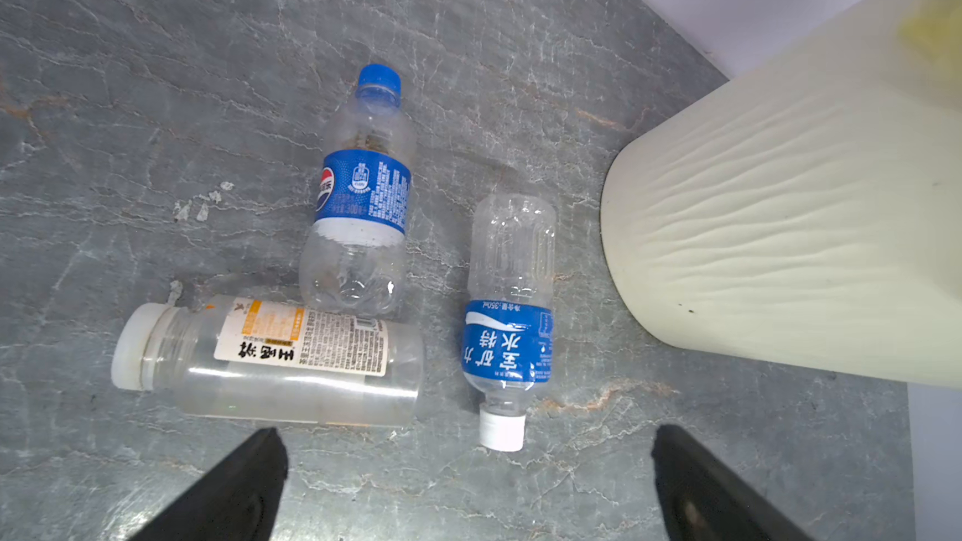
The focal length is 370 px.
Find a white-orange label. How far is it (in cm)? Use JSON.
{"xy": [275, 334], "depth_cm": 19.3}
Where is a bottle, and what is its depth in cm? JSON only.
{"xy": [507, 342], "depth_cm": 24.1}
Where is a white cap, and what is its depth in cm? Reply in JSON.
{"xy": [500, 429], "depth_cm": 24.6}
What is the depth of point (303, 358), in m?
0.194
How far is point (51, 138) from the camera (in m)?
0.212
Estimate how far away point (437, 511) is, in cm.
26.4
